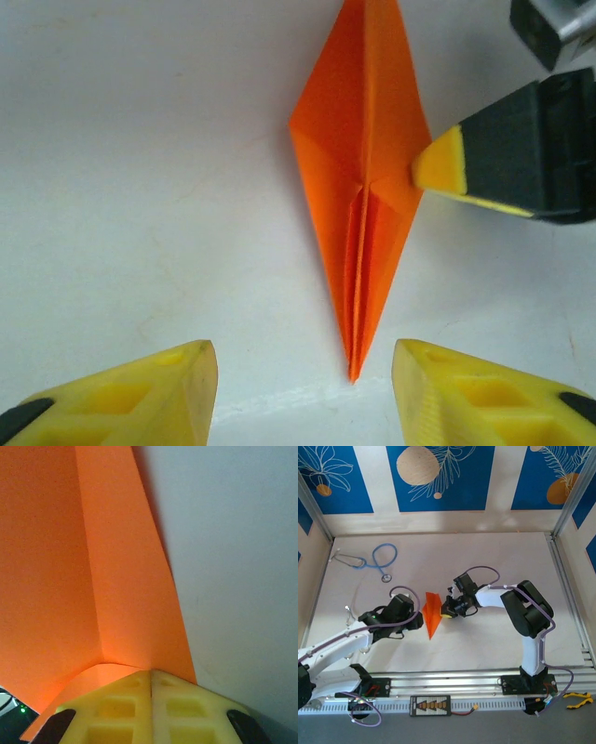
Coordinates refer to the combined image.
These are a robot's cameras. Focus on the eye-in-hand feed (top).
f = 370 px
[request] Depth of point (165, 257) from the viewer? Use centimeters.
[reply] 16.8 cm
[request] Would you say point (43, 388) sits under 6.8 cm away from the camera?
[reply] No
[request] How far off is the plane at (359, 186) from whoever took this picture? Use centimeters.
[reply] 19.2 cm
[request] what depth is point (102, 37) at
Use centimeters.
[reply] 16.3 cm
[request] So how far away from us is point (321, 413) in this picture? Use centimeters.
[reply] 18.8 cm
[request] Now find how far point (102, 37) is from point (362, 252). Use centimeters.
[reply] 16.0 cm
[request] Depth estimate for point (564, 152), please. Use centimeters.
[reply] 15.8 cm
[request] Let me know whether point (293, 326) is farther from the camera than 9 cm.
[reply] Yes
